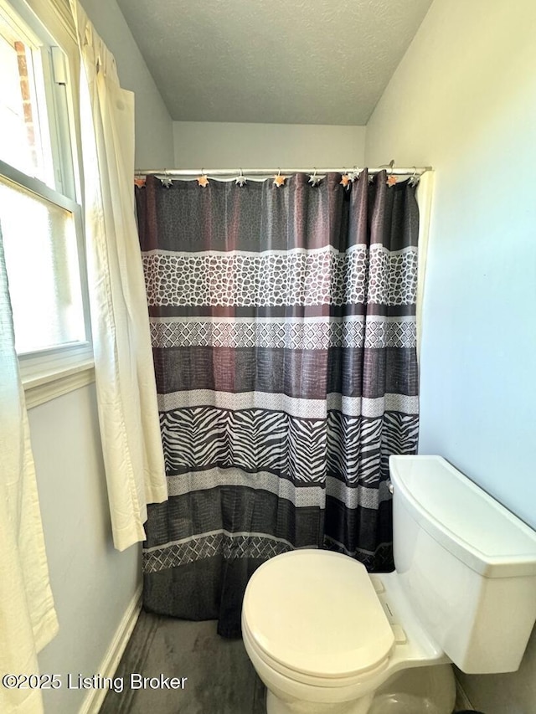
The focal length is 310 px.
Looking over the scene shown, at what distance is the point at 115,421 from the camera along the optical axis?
0.98 m

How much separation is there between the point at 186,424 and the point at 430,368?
1.04 m

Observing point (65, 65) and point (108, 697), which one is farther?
point (108, 697)

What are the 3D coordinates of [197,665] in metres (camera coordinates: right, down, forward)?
(-0.28, 1.21, 1.21)

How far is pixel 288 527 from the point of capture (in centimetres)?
141

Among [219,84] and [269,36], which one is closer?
[269,36]

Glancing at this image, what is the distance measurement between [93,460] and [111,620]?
683 mm

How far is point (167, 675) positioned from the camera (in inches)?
45.9

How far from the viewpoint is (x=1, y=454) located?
1.75 ft

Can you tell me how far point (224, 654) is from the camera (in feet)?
4.09

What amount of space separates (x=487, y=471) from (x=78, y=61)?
1.77 metres

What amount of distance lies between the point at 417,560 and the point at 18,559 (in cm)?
96

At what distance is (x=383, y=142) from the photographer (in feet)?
5.55

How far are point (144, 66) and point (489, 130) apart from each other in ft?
5.08

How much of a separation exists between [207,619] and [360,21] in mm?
2639

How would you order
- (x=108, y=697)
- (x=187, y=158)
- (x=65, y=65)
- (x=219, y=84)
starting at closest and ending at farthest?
(x=65, y=65) → (x=108, y=697) → (x=219, y=84) → (x=187, y=158)

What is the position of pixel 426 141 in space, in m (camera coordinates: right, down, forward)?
(0.63, -0.86, 1.23)

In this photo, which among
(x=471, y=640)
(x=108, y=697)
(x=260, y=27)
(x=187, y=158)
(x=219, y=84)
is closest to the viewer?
(x=471, y=640)

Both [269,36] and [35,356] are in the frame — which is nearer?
[35,356]

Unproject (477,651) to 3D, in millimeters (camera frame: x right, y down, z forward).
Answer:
(504, 708, 740)

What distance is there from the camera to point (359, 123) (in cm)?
199

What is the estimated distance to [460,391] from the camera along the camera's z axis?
1022mm

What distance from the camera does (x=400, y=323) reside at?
128cm
